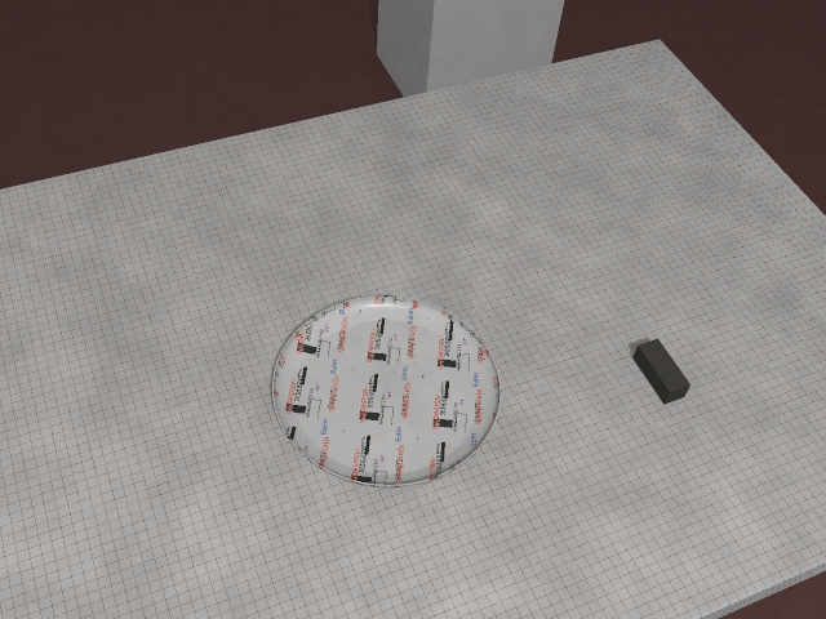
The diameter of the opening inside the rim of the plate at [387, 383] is 18.5 centimetres.
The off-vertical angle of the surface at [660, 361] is 89°.
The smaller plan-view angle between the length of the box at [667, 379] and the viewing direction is 27°.
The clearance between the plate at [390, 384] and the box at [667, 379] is 12.6 centimetres.
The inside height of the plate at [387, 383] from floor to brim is 1.3 centimetres.
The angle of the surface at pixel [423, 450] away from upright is 90°.
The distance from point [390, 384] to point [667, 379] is 23.2 centimetres.
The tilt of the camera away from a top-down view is 39°.
